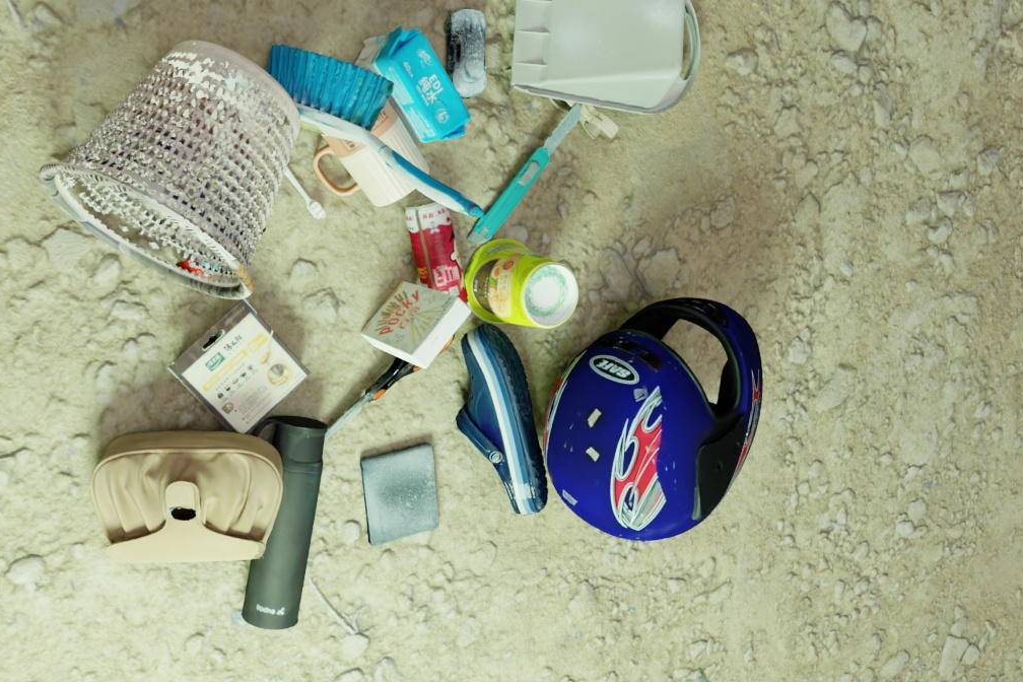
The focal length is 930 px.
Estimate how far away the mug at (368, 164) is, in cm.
106.4
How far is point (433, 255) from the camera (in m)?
1.103
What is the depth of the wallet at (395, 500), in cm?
118.7
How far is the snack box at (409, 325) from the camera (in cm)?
107.5
